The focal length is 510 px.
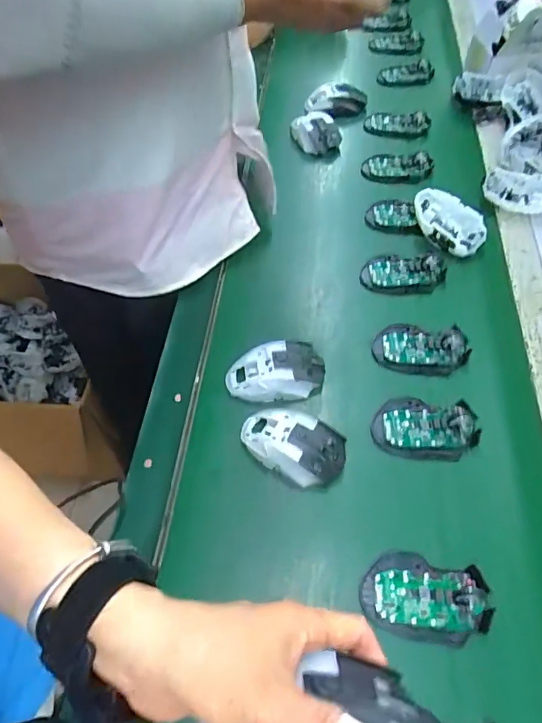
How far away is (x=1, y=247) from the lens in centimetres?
153.0

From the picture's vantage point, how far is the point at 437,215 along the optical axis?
751 mm

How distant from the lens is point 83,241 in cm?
62.4

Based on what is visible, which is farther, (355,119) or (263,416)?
(355,119)

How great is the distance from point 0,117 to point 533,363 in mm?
632

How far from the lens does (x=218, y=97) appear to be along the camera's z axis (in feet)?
1.85

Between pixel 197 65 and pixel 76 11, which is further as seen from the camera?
pixel 197 65

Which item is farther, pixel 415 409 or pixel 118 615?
pixel 415 409

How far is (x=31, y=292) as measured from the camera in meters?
1.28

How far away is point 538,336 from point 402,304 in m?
0.17

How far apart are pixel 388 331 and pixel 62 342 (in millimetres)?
874

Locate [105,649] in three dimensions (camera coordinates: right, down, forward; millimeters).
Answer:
(-74, 129, 230)

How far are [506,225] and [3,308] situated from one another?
118.0 cm

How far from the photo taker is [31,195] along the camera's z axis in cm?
55.7

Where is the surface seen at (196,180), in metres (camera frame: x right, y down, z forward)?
(-0.090, -0.219, 0.618)

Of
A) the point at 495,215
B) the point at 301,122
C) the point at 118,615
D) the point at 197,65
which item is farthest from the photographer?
the point at 301,122

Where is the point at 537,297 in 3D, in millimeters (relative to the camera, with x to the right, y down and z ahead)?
(360, -86, 691)

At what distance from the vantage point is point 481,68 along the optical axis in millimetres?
953

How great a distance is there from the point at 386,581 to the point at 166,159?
1.583ft

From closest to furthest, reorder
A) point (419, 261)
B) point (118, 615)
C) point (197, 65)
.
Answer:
point (118, 615)
point (197, 65)
point (419, 261)

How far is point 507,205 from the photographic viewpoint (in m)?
0.79

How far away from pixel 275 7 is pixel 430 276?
0.38 meters

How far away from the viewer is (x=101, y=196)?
0.57m
